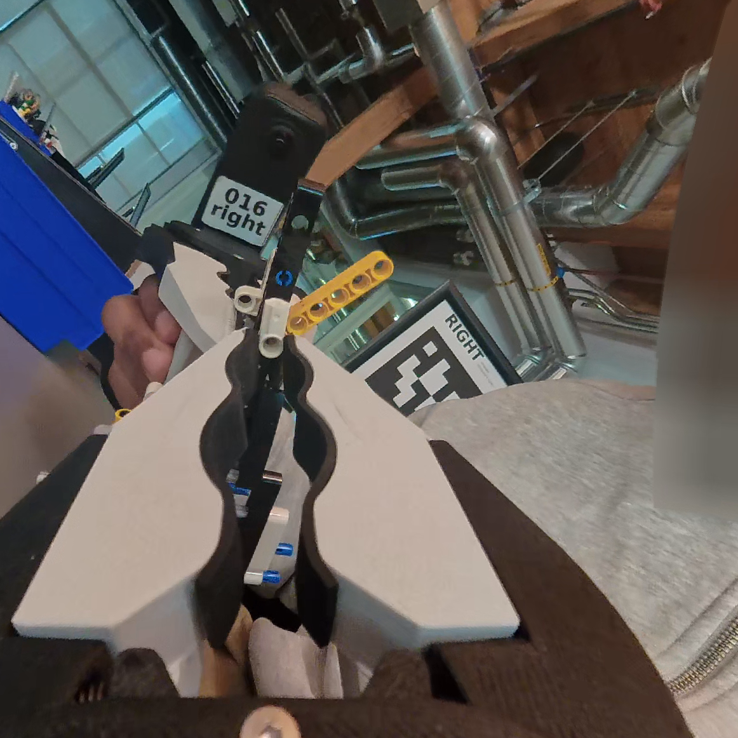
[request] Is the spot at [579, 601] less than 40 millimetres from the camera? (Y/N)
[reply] N
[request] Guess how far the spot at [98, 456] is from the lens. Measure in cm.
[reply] The camera is 8.3 centimetres from the spot at [98, 456].
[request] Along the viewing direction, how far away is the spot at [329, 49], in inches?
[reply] 154.7 inches from the camera.
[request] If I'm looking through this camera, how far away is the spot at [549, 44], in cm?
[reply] The depth is 321.5 centimetres.
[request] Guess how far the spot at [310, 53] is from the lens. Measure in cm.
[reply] It's about 417.6 centimetres away.
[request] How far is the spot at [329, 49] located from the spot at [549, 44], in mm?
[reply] It's about 1579 millimetres.
